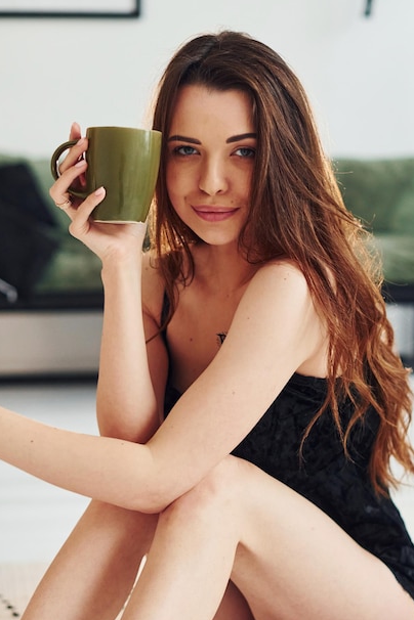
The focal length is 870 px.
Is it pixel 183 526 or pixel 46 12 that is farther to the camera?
pixel 46 12

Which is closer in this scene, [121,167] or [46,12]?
[121,167]

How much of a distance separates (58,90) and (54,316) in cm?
97

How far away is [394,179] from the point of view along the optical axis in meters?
3.47

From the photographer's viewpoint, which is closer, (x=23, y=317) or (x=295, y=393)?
(x=295, y=393)

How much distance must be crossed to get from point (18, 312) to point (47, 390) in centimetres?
34

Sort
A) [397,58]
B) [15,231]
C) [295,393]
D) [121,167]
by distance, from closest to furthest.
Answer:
[121,167]
[295,393]
[15,231]
[397,58]

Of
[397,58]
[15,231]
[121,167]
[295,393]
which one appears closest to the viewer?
[121,167]

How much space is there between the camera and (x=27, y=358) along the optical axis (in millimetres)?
3439

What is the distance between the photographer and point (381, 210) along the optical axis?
3430mm

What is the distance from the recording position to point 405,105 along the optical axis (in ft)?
12.6

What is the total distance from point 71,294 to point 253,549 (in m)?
2.02

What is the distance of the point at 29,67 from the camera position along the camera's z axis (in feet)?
11.9

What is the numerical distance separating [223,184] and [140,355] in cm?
27

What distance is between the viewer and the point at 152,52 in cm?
368

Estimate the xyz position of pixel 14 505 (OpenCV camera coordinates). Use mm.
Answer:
(-479, 489, 2173)

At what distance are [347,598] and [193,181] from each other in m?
0.60

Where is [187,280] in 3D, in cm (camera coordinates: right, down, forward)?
(-3, -5, 143)

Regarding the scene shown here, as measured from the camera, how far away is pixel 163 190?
1304 mm

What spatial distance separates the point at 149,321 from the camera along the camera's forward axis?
1432mm

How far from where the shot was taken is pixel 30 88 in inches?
143

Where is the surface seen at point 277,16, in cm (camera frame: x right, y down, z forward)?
(30, -125, 372)

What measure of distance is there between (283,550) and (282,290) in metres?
0.34
